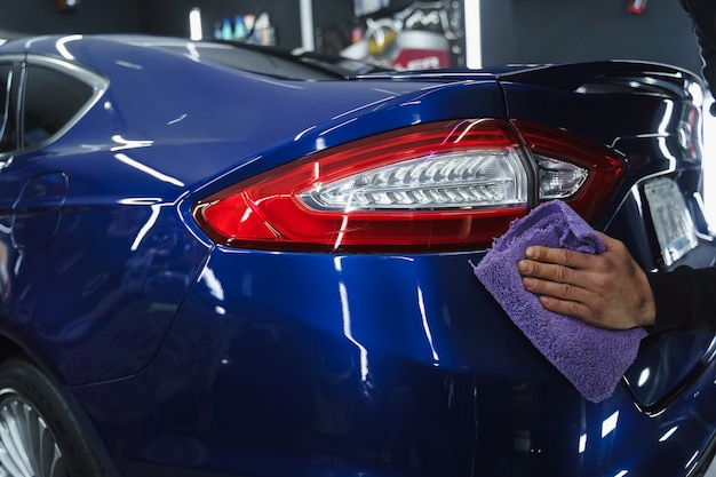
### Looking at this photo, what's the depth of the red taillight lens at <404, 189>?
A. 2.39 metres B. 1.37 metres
B

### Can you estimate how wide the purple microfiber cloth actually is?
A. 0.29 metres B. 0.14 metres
B

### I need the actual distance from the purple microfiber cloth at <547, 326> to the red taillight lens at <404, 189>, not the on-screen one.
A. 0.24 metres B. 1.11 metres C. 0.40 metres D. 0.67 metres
A

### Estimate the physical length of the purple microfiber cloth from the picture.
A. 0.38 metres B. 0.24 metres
B

